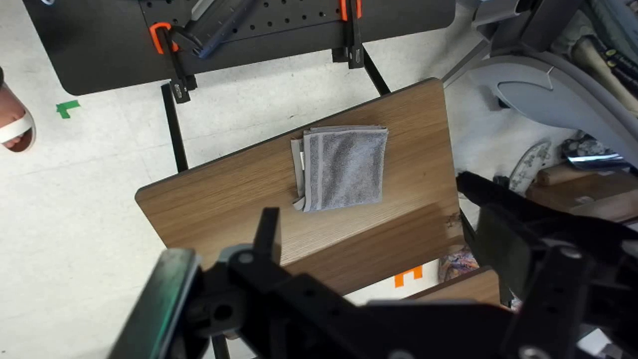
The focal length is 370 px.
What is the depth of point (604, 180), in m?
1.714
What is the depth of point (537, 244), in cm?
12.7
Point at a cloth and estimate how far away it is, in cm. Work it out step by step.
Location: (340, 161)
Endpoints: (295, 170), (382, 166)
Size in pixels = √((382 − 295)² + (170 − 166)²) = 87 px
True size ≈ 18.4 cm
Depth = focal length × true size / size in pixels = 370 × 18.4 / 87 = 78.3 cm
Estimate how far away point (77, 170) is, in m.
1.350
